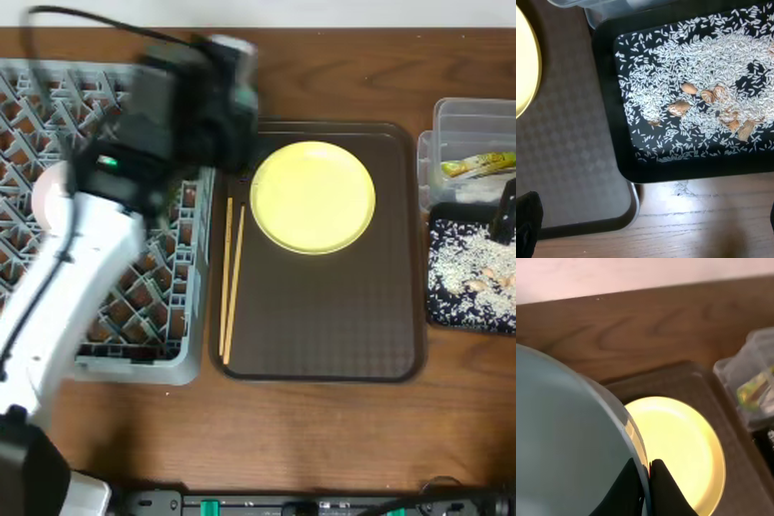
In this image, the black tray located at (727,170) sits on the gripper's right.
The camera is separated from the black tray located at (727,170) by 27.2 cm.
